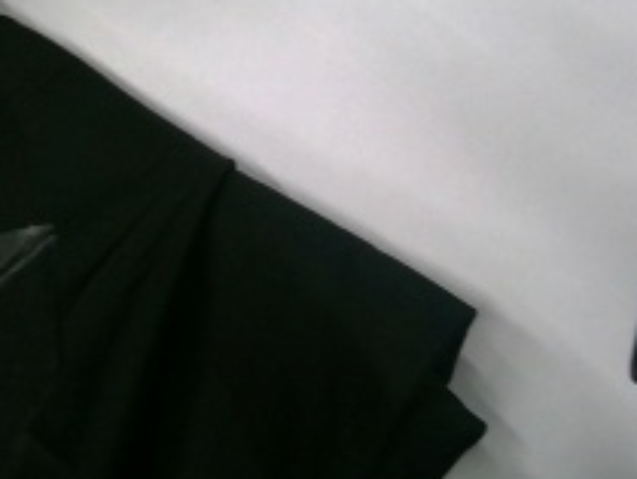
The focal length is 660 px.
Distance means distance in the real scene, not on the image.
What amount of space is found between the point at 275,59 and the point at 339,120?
27mm

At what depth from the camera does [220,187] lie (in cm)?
15.3

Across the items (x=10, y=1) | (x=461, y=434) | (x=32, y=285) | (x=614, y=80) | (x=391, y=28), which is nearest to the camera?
(x=32, y=285)

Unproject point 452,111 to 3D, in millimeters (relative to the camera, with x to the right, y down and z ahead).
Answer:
(30, -29, 150)

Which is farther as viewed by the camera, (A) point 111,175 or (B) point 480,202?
(A) point 111,175

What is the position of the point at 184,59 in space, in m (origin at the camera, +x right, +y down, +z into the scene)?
(-0.037, -0.050, 0.179)

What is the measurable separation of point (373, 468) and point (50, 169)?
11.1 cm

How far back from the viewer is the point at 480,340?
13.0cm

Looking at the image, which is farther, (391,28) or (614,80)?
(391,28)

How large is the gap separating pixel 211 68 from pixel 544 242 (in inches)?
3.77

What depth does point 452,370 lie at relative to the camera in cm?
12.9

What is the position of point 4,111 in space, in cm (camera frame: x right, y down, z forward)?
(-9.0, -3.6, 18.2)

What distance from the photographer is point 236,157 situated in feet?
0.53

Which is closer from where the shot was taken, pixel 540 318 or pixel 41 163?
pixel 540 318

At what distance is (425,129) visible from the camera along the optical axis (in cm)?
15.0

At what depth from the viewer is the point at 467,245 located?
138 millimetres

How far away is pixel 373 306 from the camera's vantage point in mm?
133

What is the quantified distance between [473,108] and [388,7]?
38 millimetres

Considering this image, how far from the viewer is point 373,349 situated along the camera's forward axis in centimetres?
13.0

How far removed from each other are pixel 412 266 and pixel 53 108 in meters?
0.11

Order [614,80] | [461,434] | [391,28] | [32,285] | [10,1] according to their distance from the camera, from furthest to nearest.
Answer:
[10,1] → [391,28] → [614,80] → [461,434] → [32,285]

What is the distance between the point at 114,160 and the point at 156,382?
0.06 m

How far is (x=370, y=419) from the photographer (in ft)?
0.41
